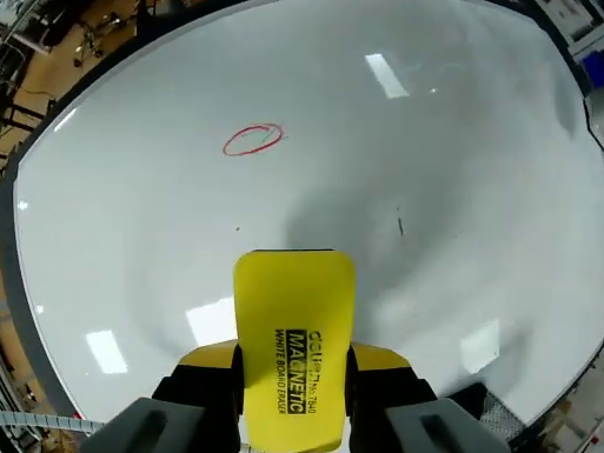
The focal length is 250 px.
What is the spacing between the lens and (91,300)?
0.162 metres

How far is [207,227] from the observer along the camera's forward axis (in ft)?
0.521

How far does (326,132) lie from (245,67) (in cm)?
8.4

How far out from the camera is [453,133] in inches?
6.04

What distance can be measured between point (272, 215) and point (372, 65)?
0.138 meters

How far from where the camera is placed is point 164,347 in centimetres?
15.9

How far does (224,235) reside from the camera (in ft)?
0.519

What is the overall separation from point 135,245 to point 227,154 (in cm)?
10.0

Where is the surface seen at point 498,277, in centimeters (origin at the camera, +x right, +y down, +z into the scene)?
(15.9, 3.8, 15.1)

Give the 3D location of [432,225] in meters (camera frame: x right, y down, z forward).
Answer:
(0.089, -0.002, 0.153)

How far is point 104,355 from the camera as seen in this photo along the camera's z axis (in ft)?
0.529

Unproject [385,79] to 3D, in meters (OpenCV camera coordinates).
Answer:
(0.063, -0.111, 0.156)

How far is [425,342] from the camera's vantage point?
15.2cm

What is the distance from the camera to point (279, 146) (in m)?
0.158

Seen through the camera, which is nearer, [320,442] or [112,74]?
[320,442]

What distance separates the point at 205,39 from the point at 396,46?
0.536ft

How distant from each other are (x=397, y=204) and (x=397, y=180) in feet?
0.052

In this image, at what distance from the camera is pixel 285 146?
15.8 cm

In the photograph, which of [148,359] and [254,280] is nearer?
[254,280]

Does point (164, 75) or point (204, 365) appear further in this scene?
point (164, 75)

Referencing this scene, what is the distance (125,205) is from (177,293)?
0.083 metres
